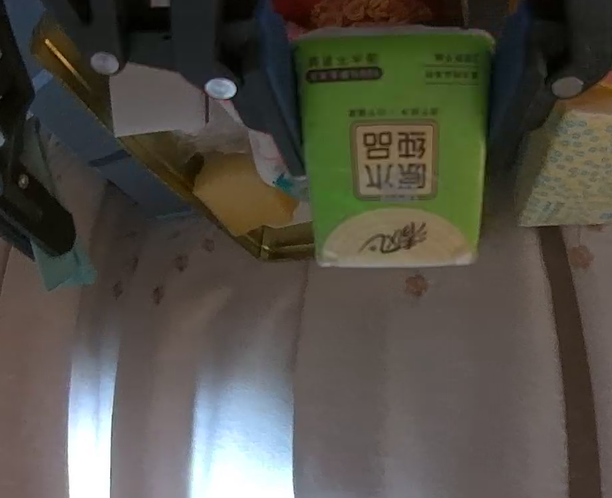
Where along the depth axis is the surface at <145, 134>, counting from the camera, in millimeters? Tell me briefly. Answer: Roughly 242 mm.
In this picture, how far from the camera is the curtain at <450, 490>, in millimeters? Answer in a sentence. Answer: Its depth is about 219 mm.
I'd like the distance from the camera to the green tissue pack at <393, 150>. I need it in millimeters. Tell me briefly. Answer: Close to 96 mm.
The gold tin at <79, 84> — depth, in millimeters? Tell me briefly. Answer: Close to 188 mm.
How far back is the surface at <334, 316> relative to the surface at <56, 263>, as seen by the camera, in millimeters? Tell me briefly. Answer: Roughly 174 mm.
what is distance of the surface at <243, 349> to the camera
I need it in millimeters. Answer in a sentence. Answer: I'd estimate 327 mm.
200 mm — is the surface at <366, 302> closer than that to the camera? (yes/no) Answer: No.
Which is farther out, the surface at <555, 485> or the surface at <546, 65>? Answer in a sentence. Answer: The surface at <555, 485> is further.
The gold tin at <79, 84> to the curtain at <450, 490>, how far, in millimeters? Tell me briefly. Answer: Somewhere around 330 mm.
